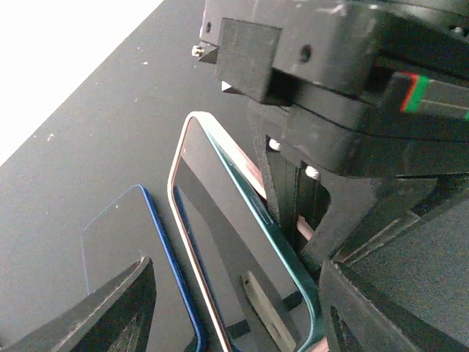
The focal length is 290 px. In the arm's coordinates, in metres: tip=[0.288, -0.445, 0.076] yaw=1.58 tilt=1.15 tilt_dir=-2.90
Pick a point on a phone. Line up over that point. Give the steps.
Phone: at (126, 234)
Spot straight below the gripper: (280, 305)
Gap right in the image ~ -0.123 m
Gap up in the image ~ 0.065 m
Image right, in the arm's axes = (cos(yaw), sin(yaw)) = (cos(1.58), sin(1.58)) = (-0.009, 1.000)
Image up, in the arm's axes = (-sin(yaw), cos(yaw)) = (-1.000, -0.009)
Move = gap right * image right + gap up * image up = -0.123 * (-0.009, 1.000) + 0.065 * (-1.000, -0.009) = (-0.064, -0.124) m
Goal = tip + move = (0.288, -0.445) + (-0.064, -0.124) = (0.224, -0.569) m
Distance to move = sqrt((-0.064)**2 + (-0.124)**2) = 0.140 m
Lined up before moving (within 0.02 m)? 0.140 >= 0.02, so no
